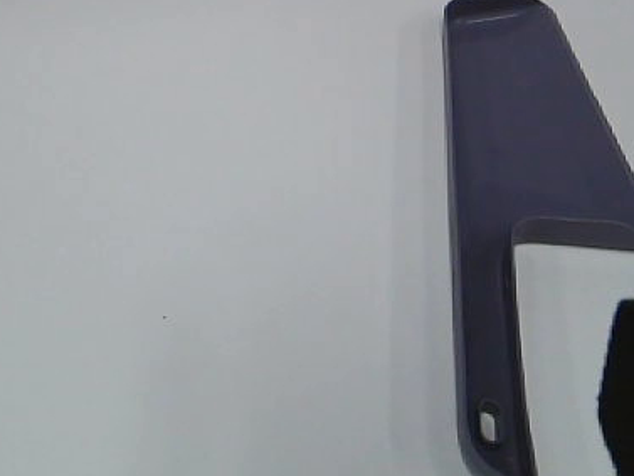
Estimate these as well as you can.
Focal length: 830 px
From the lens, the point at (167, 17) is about 0.558 meters away.
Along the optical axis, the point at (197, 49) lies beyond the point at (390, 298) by 0.101 meters.
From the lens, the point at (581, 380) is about 0.420 meters away.
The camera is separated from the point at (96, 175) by 0.478 meters.
